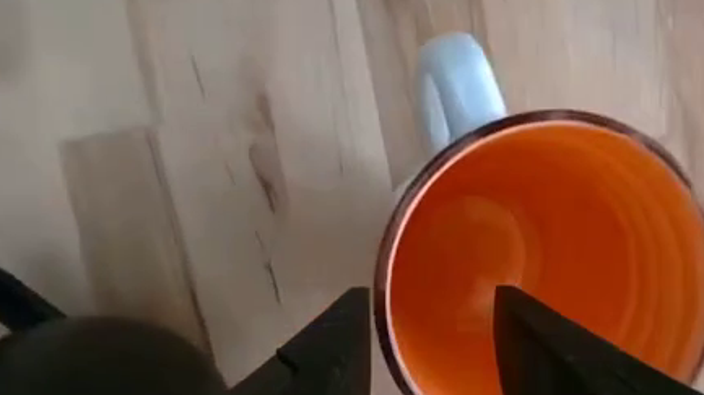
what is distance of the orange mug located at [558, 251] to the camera 195 millimetres.
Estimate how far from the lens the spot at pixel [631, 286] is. Close to 152 millimetres.
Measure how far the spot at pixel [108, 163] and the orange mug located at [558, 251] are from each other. Best guess: 185 millimetres.
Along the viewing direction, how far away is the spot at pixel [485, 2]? That's 229 millimetres.
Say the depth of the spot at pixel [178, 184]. Roughly 227 millimetres.
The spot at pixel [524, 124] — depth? Estimated at 124 millimetres.
